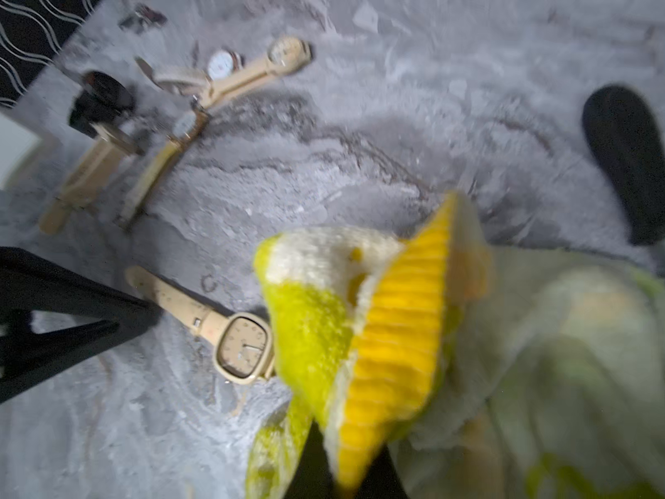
how far is it the point at 617,256 to the crumpled yellow-and-white cloth @ 390,310
Give it in millimeters. A rough figure will do. Number only. Answer: 127
distance from camera to the point at 617,256 in millimeters? A rough figure will do. Number only. Answer: 122
How much farther than the crumpled yellow-and-white cloth @ 390,310 is the point at 147,322 from the camera in millimeters? A rough figure will do. Number only. Answer: 122
Not the pixel distance, the real one: how far is the point at 533,429 from the point at 236,200 in millimeters? A rough figure will do. Number only. Answer: 206
Which is closest to the camera between the point at 236,200 and the point at 533,429? Answer: point at 533,429
Less than 50mm from the camera: is that where the point at 365,311 is? Answer yes or no. Answer: No.
